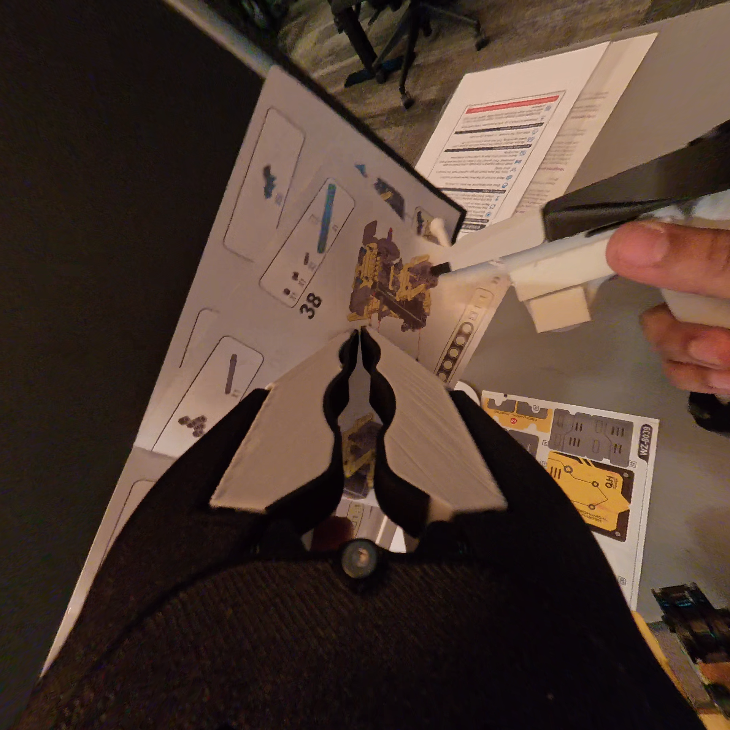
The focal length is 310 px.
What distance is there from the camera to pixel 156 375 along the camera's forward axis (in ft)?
0.378

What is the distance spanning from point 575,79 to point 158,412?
0.503 metres

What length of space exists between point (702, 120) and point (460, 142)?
0.776ft

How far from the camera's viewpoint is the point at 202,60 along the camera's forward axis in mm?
120

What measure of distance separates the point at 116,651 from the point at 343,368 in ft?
0.262

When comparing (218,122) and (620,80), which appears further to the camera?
(620,80)

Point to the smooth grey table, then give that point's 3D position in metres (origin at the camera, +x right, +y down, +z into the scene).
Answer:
(592, 355), at (0.194, -0.008, 0.262)

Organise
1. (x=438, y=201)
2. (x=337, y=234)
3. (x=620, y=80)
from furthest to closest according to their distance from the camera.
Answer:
(x=620, y=80), (x=438, y=201), (x=337, y=234)

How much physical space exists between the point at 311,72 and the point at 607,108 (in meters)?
3.094

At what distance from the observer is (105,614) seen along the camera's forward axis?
0.049 meters

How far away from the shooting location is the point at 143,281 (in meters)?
0.114

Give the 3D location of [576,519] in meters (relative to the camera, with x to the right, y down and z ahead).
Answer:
(0.043, 0.031, 0.062)

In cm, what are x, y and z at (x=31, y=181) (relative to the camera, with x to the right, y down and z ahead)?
(-10.8, -6.0, 10.0)

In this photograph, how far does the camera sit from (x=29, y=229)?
101mm

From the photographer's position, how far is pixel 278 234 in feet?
0.414

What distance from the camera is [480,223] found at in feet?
1.177

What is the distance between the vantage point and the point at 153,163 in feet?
0.370

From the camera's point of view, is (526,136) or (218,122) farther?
(526,136)
